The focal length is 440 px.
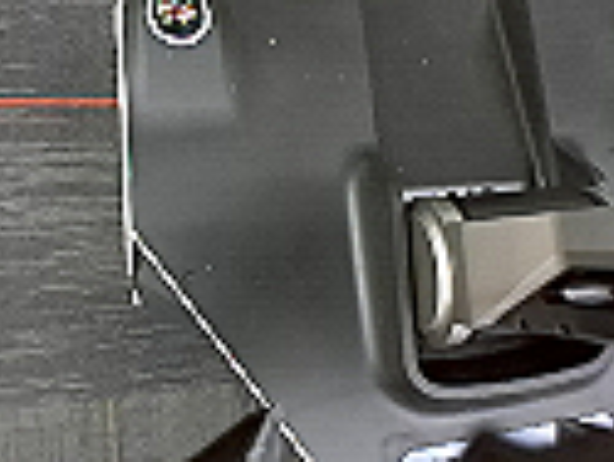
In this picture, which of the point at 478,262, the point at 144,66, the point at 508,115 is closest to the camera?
the point at 478,262

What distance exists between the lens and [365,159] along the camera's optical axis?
1.344ft

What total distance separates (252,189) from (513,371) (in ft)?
0.957

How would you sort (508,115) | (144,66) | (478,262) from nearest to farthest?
(478,262)
(144,66)
(508,115)

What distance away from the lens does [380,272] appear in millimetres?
379

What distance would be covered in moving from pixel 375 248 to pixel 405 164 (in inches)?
4.42

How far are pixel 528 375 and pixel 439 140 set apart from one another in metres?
0.247

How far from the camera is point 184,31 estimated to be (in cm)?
39.6

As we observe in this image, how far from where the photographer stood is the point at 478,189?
452 mm

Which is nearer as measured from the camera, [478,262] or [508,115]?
[478,262]

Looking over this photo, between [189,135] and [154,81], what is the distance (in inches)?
2.18

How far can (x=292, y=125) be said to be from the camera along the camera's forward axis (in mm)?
408

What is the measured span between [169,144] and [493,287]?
290 millimetres

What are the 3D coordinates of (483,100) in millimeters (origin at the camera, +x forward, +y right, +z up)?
(479, 196, 144)

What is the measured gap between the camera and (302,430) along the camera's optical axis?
14.56 inches

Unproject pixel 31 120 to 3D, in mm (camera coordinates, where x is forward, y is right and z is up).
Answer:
(640, -382, 154)

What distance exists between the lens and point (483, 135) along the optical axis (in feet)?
1.536

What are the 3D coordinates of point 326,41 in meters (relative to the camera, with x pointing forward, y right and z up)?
(0.428, 0.020, 0.182)

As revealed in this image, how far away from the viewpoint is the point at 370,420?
1.242 ft

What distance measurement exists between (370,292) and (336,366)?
71 millimetres

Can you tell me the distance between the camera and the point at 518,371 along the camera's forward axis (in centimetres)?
39.4

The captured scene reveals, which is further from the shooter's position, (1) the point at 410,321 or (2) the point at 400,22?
(2) the point at 400,22
